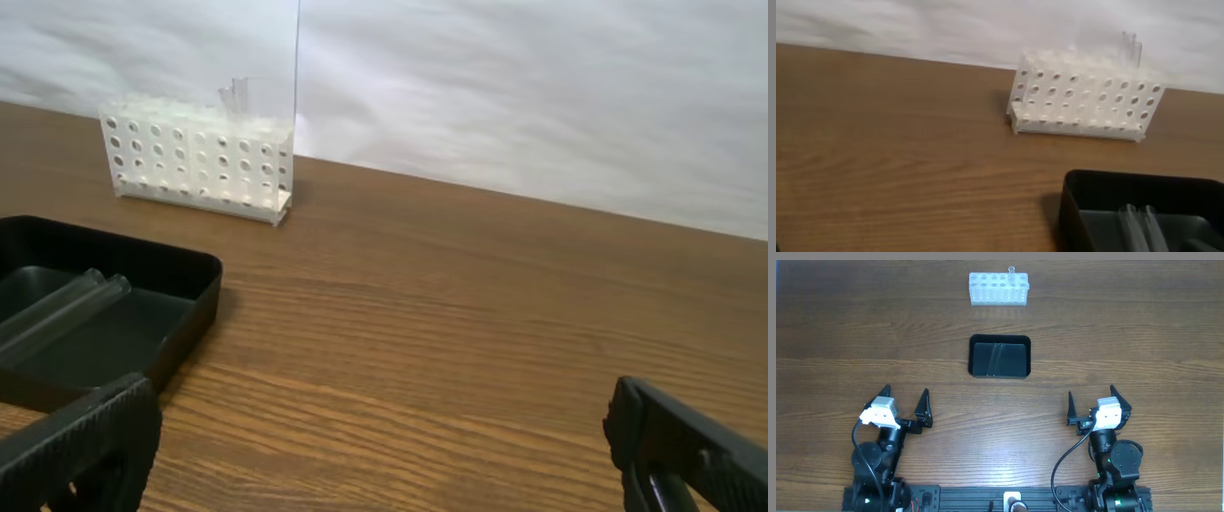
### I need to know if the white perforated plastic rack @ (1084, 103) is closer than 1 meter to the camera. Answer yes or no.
Yes

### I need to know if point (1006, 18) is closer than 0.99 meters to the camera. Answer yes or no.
Yes

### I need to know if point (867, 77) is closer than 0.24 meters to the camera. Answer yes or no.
No

